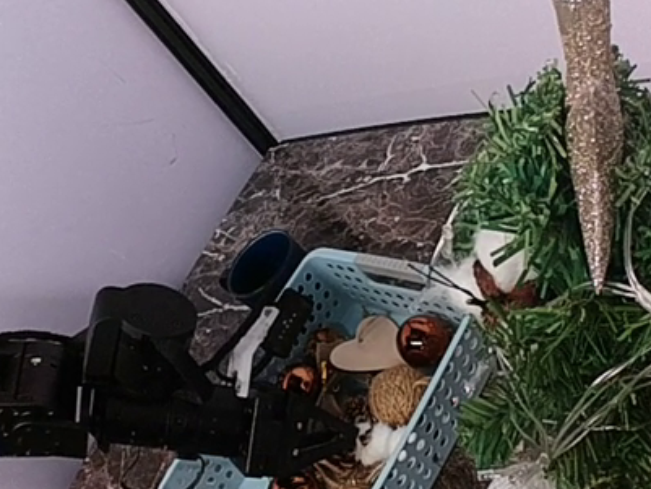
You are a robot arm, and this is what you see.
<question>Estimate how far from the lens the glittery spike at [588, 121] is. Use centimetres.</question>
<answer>14.7 centimetres</answer>
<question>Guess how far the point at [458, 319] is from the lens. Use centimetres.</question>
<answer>47.4 centimetres</answer>
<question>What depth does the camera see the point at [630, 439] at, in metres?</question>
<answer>0.228 metres</answer>
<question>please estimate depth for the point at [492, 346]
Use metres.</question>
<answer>0.238 metres</answer>
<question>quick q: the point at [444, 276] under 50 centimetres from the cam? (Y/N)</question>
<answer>Y</answer>
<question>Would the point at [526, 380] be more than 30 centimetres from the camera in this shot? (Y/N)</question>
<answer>N</answer>
